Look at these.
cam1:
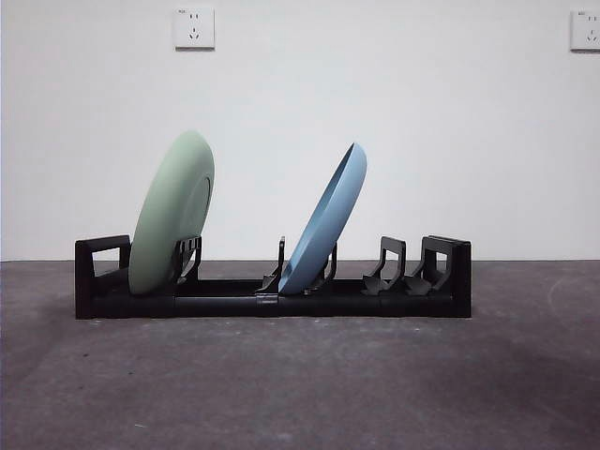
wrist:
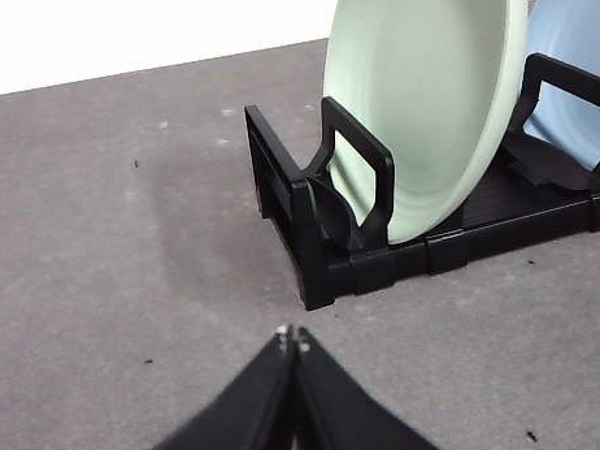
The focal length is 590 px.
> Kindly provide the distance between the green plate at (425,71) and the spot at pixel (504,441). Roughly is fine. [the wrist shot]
21 cm
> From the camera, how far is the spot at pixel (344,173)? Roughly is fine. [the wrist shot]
41 cm
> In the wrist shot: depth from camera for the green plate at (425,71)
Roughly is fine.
35 cm
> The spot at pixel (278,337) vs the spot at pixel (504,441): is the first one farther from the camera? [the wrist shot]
no
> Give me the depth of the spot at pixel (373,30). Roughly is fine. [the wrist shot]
40 cm
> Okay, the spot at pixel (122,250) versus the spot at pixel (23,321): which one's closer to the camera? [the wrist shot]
the spot at pixel (23,321)
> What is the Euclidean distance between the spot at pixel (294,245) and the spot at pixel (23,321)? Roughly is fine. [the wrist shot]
17 cm
